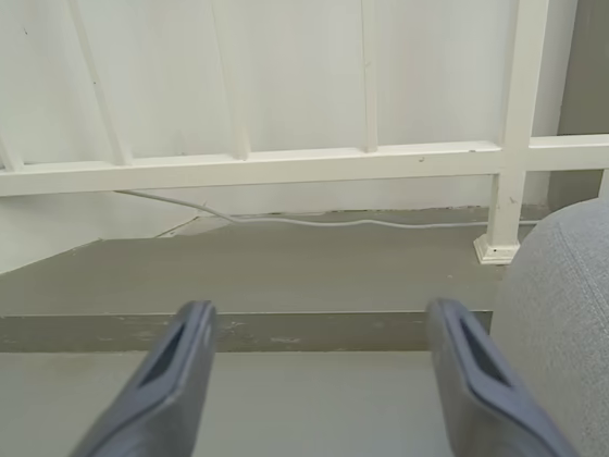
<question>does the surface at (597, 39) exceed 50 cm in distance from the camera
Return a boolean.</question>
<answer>True</answer>
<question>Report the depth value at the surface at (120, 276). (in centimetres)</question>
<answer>91.1</answer>
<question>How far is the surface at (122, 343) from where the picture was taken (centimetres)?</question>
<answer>83.1</answer>
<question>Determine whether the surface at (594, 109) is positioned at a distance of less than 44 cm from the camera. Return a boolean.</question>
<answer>False</answer>
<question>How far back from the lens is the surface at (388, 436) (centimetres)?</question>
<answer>64.1</answer>
